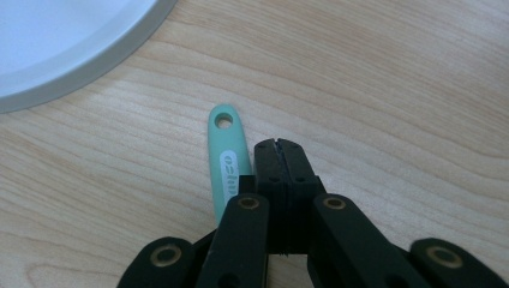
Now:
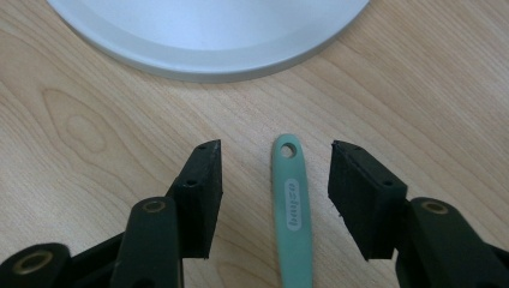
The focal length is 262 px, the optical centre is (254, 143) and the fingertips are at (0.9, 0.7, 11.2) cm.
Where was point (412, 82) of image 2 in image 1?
[256, 32]
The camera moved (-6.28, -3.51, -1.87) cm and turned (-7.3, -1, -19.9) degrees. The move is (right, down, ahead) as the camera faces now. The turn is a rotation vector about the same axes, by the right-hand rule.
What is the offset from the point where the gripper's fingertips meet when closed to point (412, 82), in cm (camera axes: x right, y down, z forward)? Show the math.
In image 1: (256, 32)
Lens distortion: small
With the camera's turn undone = (256, 32) rotated by (7.3, 1, 19.9) degrees = (307, -1)
Disparity in x = 307 − 412 = -105 px
Pixels from centre = 307 − 254 = 53 px
Depth = (focal length × move right − pixels from centre × move ahead) ÷ disparity = (262 × (-6.28) − 53 × (-1.87)) ÷ (-105) = (-1645.36 − (-99.11)) ÷ (-105) = -1546.25 ÷ (-105) = 14.7 cm
Right of the camera = (x − centre x) × depth ÷ focal length = (412 − 254) × 14.7 ÷ 262 = 8.9 cm
Down from the camera = (y − centre y) × depth ÷ focal length = (82 − 143) × 14.7 ÷ 262 = -3.4 cm
From the fingertips = (right, down, depth) − fingertips = (8.9, -3.4, 14.7) − (0.9, 0.7, 11.2) = (8.0, -4.1, 3.5) cm
Between the fingers? no
